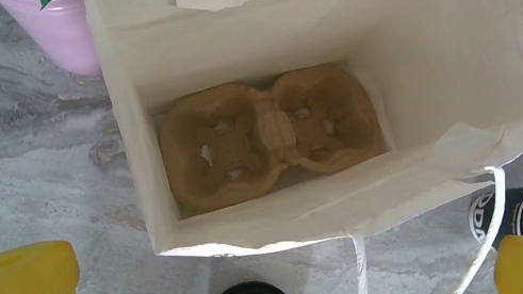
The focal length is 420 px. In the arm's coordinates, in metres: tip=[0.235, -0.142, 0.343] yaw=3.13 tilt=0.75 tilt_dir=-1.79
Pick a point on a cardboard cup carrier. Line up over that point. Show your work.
Cardboard cup carrier: at (267, 130)
Going straight down, the gripper lands at: (216, 236)
Error right in the image ≈ 0.038 m
Error up in the image ≈ 0.090 m
Image right, in the arm's axes = (cos(yaw), sin(yaw)) = (cos(3.13), sin(3.13)) = (-1.000, 0.012)
Image up, in the arm's axes = (-sin(yaw), cos(yaw)) = (-0.012, -1.000)
Move = error right · image right + error up · image up = 0.038 · (-1.000, 0.012) + 0.090 · (-0.012, -1.000) = (-0.039, -0.090) m
Target = tip + move = (0.235, -0.142) + (-0.039, -0.090) = (0.196, -0.232) m
Distance to move = √((-0.039)² + (-0.090)²) = 0.098 m
Lined up to begin with (within 0.02 m)? 0.098 ≥ 0.02, so no
